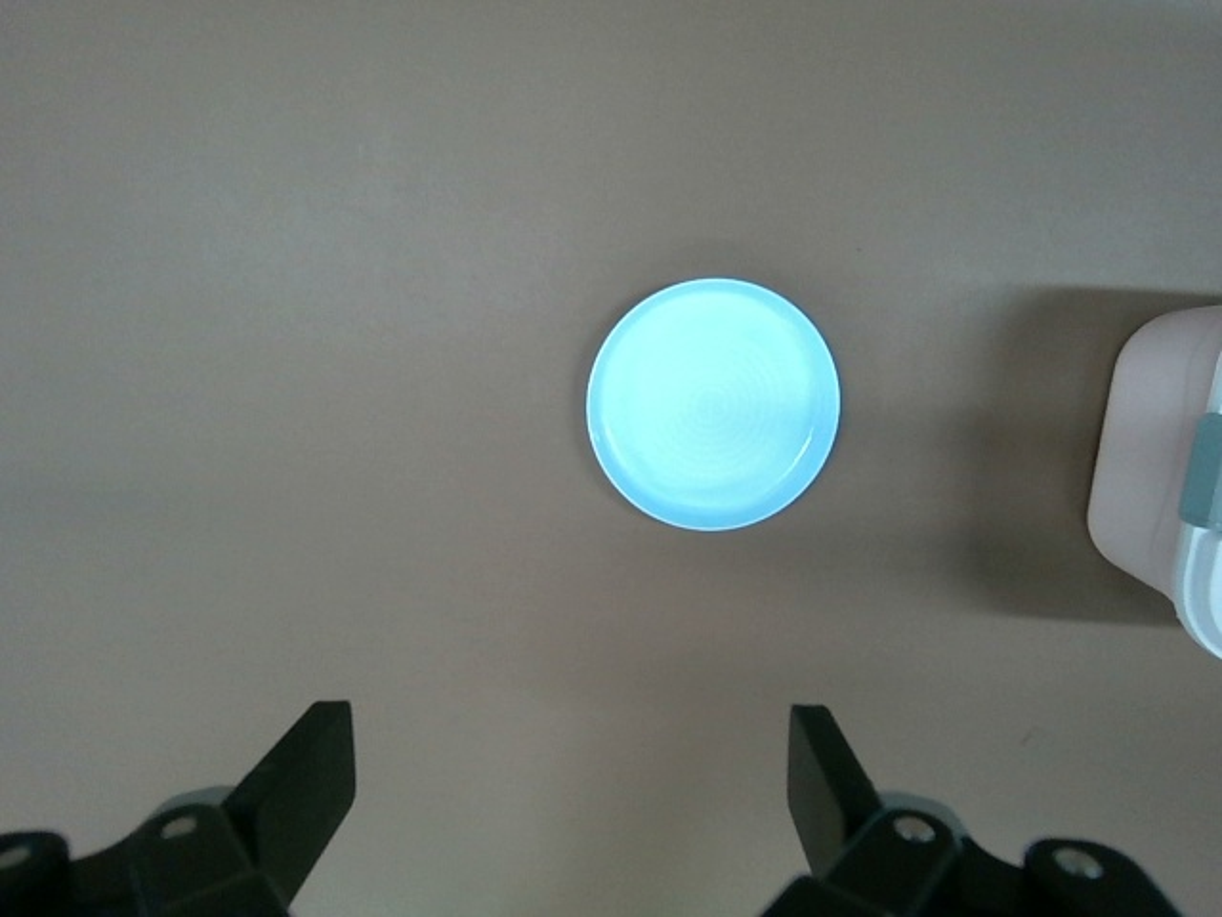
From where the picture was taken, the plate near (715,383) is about 553mm away.
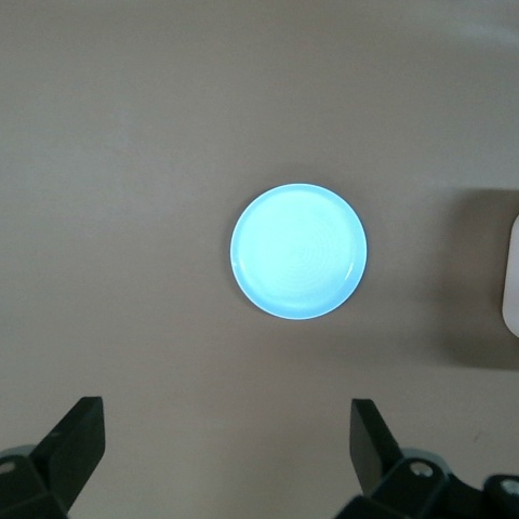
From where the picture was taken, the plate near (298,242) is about 583mm away.
